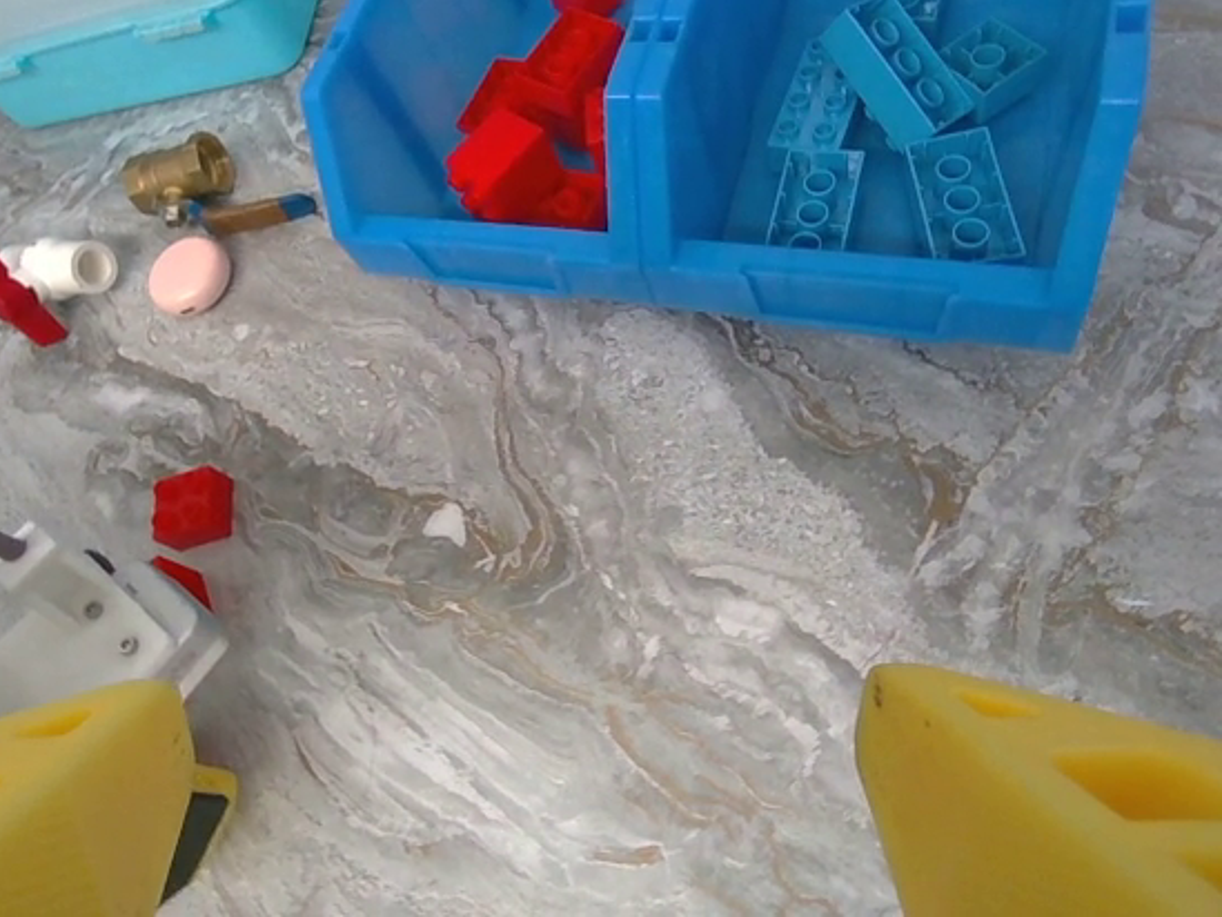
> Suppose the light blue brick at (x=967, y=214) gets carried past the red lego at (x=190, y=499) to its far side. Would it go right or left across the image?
left
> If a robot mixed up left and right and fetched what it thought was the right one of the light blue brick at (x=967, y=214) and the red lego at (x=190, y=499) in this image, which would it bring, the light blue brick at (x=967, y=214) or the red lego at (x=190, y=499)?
the red lego
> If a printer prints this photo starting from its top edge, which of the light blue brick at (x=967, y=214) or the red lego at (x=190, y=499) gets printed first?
the light blue brick
